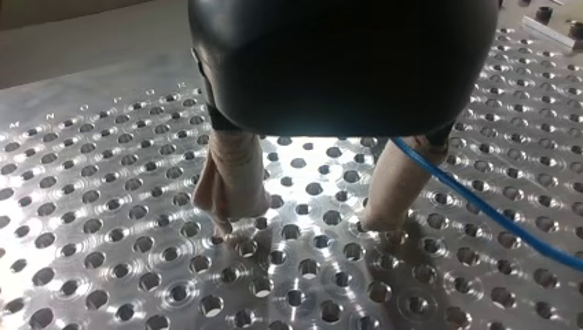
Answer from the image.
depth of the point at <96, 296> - 0.16 m
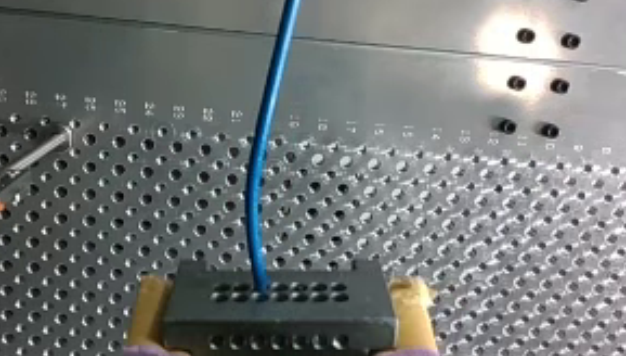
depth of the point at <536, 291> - 0.50 m
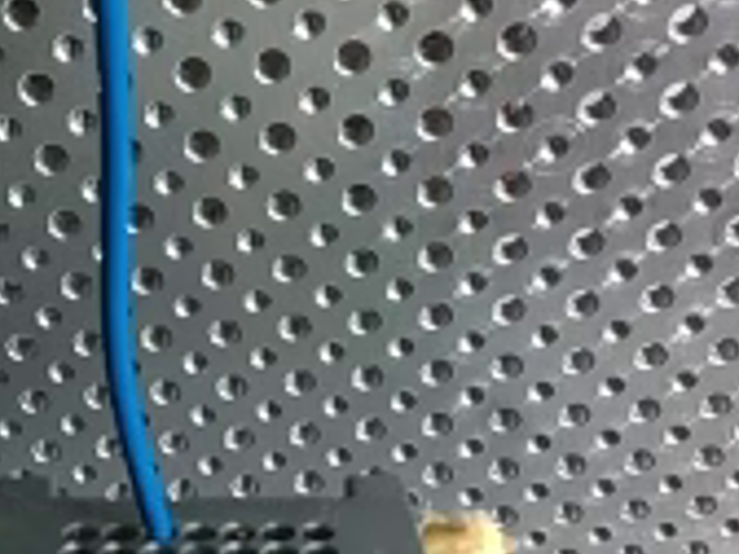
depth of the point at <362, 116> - 0.34 m
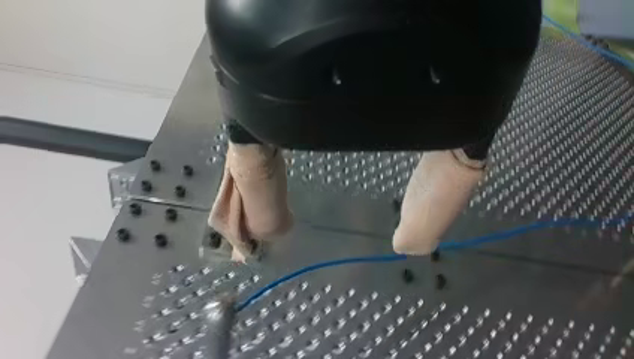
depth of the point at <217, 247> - 0.38 m
